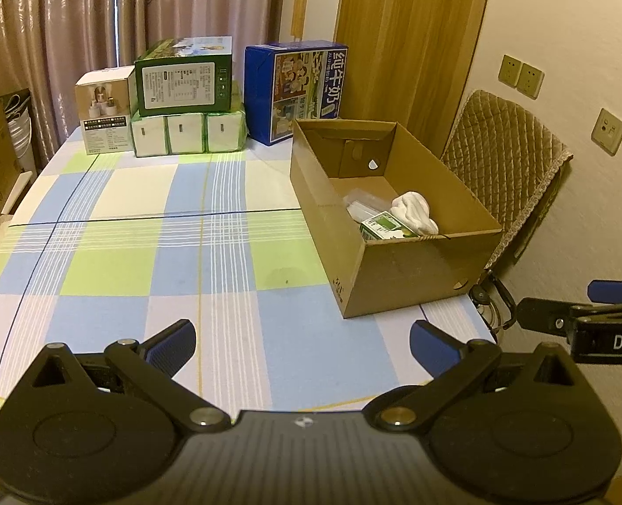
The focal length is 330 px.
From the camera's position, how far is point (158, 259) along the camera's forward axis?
1.488 ft

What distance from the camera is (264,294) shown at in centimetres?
43.6

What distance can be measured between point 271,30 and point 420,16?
893 millimetres

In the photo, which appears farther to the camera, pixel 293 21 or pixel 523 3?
pixel 293 21

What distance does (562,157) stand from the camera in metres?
0.600

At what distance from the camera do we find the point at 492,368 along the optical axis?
0.078 meters

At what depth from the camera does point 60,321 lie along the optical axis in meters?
0.344

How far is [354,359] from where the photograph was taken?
1.242ft

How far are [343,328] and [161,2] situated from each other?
161.7 centimetres

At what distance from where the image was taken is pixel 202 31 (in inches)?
49.05

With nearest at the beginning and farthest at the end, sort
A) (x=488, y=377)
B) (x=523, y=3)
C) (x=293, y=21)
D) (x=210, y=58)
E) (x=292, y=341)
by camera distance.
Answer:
1. (x=488, y=377)
2. (x=292, y=341)
3. (x=210, y=58)
4. (x=523, y=3)
5. (x=293, y=21)

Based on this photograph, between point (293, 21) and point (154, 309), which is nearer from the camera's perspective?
point (154, 309)

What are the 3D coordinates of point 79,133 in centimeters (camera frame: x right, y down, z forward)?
(-66.3, -33.7, 72.5)

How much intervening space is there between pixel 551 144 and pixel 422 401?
0.858m

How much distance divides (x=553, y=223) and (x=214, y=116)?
89.5 centimetres

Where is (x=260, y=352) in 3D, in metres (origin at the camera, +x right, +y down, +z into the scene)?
(-0.058, 0.117, 0.371)

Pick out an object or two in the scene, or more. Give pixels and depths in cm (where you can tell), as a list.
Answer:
- green box (183, 79): 56.7 cm
- small white box (104, 109): 58.5 cm
- clear plastic packet (363, 199)
- blue milk carton case (297, 90): 70.6 cm
- tabletop (145, 245): 46.9 cm

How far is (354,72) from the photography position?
852 millimetres
